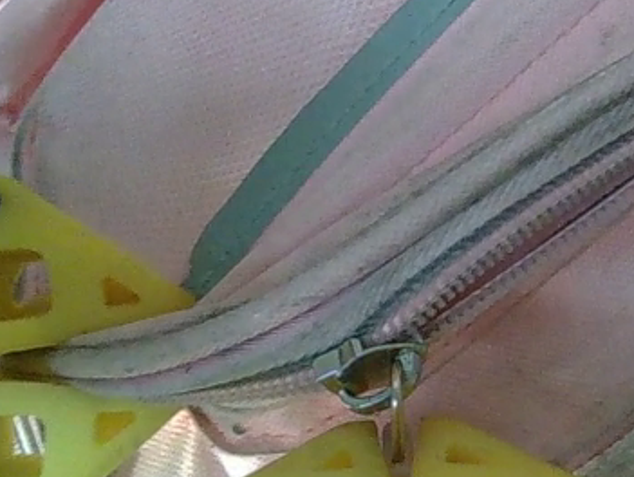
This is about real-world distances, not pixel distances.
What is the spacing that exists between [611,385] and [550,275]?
0.019m

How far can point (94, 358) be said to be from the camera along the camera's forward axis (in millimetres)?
105

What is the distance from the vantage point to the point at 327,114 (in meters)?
0.131

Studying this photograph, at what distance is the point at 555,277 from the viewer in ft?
0.369

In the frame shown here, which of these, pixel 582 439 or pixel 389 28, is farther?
pixel 389 28

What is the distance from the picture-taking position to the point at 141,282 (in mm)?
113

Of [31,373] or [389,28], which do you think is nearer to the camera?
[31,373]

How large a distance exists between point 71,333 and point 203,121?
6.0cm

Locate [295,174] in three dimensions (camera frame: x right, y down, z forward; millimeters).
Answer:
(-4, -12, 130)

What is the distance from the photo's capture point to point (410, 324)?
0.311ft

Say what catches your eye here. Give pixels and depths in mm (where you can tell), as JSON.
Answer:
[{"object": "small pull ring", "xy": [396, 396]}, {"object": "zipper slider", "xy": [371, 371], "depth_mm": 95}, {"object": "zipper track", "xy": [584, 203], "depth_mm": 103}]

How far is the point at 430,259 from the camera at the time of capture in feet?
0.321

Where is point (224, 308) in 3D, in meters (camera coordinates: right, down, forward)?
(-0.013, 0.010, 0.104)

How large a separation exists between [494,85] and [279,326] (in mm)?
57

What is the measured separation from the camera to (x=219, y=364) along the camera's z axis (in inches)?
3.97

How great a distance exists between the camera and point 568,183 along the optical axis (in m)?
0.100
